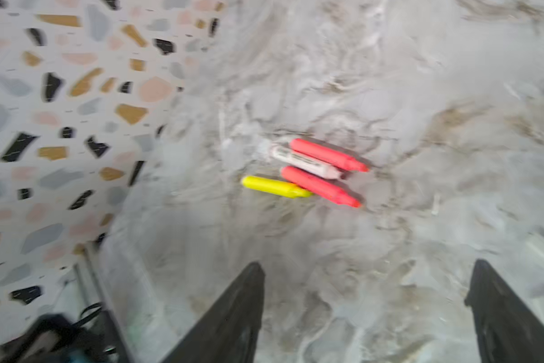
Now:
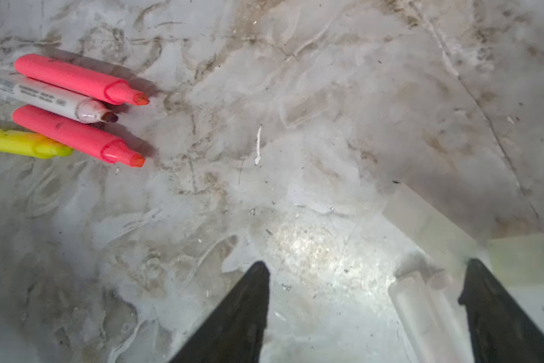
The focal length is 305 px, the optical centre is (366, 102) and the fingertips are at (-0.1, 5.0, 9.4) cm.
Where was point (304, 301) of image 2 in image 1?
[461, 311]
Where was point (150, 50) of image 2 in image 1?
[372, 143]
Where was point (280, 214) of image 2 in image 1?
[448, 248]
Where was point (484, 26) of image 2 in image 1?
out of view
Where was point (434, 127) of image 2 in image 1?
out of view
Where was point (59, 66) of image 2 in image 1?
[317, 146]
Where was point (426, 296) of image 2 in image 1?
out of view
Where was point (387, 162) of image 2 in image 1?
[524, 220]
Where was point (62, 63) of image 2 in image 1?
[317, 144]
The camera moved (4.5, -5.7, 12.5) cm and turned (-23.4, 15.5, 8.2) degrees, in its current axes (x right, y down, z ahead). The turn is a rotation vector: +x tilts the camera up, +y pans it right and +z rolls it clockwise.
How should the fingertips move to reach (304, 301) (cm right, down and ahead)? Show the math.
In image 1: (461, 311)
Lens distortion: small
Corrected for the turn = (461, 311) rotated by (23.4, -15.5, -8.2) degrees = (382, 149)
Shift in y = 149 - 301 = -152 px
Pixels from centre = 149 - 102 = 47 px
Depth = (focal length · move down - pixels from centre · move ahead) / shift = (305 · (-5.7) - 47 · 12.5) / (-152) = (-1738.5 - 587.5) / (-152) = -2326 / (-152) = 15.3 cm
Right of the camera ≈ -3.1 cm
Down from the camera ≈ 9.4 cm
From the fingertips = (right, down, depth) - fingertips = (-3.1, 9.4, 15.3) - (-0.1, 5.0, 9.4) = (-3.0, 4.4, 5.9) cm
Between the fingers? no
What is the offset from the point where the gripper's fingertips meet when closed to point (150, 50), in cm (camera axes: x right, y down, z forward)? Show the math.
In image 1: (372, 143)
Lens distortion: small
Corrected for the turn = (372, 143) rotated by (23.4, -15.5, -8.2) degrees = (283, 20)
Shift in x = 283 - 150 = 133 px
Pixels from centre = 283 - 366 = -83 px
Depth = (focal length · move right - pixels from centre · move ahead) / shift = (305 · 4.5 - (-83) · 12.5) / 133 = (1372.5 - (-1037.5)) / 133 = 2410 / 133 = 18.1 cm
Right of the camera ≈ -12.8 cm
Down from the camera ≈ -2.9 cm
From the fingertips = (right, down, depth) - fingertips = (-12.8, -2.9, 18.1) - (-0.1, 5.0, 9.4) = (-12.7, -7.9, 8.7) cm
Between the fingers? no
